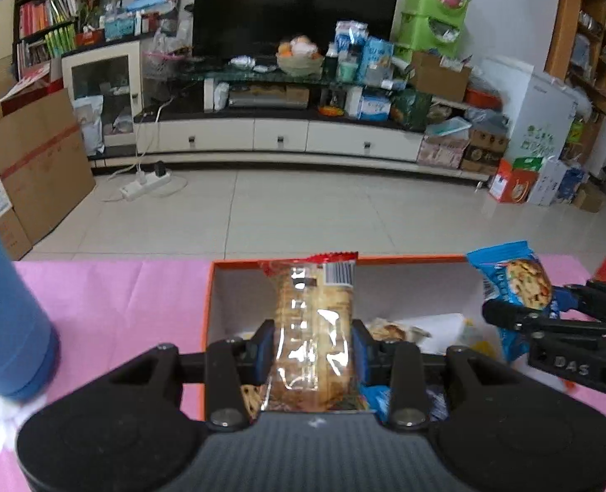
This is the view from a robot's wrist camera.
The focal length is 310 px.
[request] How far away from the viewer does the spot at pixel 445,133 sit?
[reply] Roughly 134.0 cm from the viewpoint.
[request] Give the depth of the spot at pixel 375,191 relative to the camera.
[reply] I'd say 139.5 cm.
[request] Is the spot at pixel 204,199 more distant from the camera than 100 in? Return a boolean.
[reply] False
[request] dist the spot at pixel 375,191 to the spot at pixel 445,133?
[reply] I get 47.4 cm.
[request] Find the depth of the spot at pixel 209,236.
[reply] Its depth is about 106.3 cm.
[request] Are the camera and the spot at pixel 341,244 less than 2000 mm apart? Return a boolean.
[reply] True
